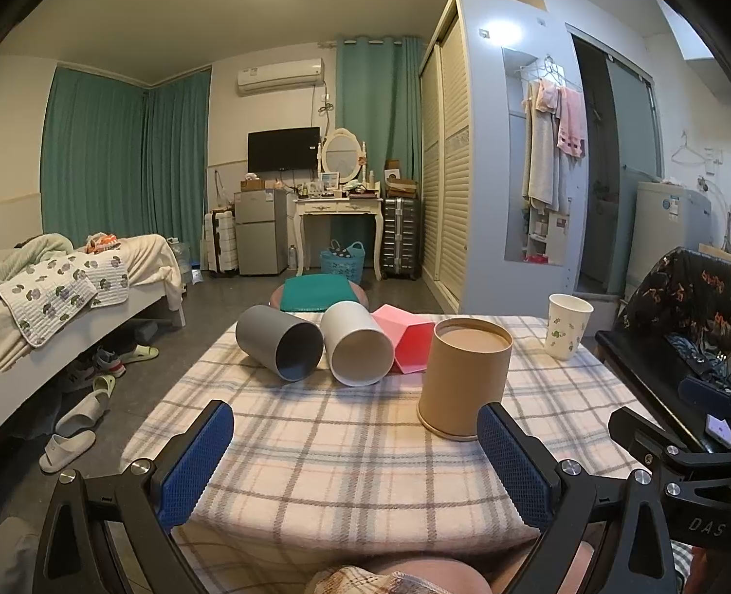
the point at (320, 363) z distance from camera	0.37 meters
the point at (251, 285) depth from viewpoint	2.48 meters
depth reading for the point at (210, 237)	2.60 meters
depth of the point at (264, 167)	2.68 meters
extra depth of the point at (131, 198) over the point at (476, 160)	1.32 meters
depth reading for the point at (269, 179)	2.74 meters
